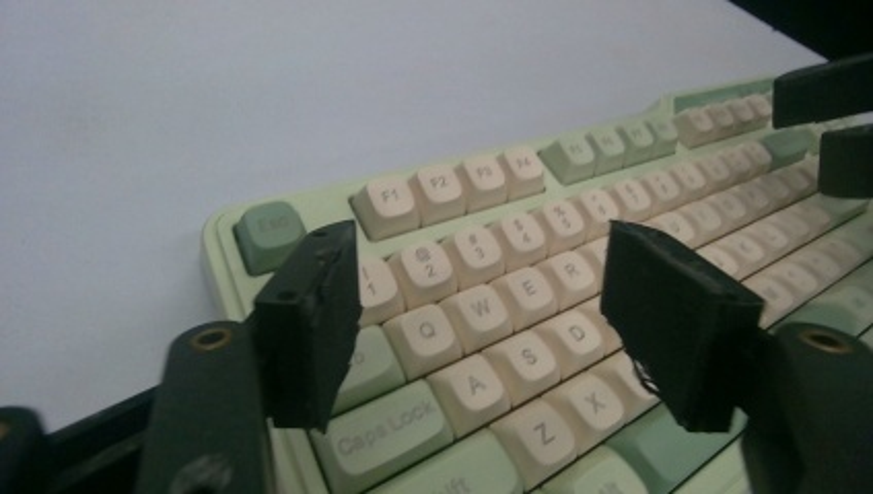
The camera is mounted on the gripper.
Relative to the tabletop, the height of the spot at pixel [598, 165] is 3.4 cm.
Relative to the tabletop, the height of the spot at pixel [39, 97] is 0.0 cm.
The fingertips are 5.8 cm off the tabletop.
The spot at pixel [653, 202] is 3.3 cm above the tabletop.
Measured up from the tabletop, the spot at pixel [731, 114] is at 3.9 cm.
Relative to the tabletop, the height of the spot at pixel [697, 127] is 3.8 cm.
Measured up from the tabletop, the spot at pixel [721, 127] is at 3.7 cm.
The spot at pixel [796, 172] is 3.3 cm above the tabletop.
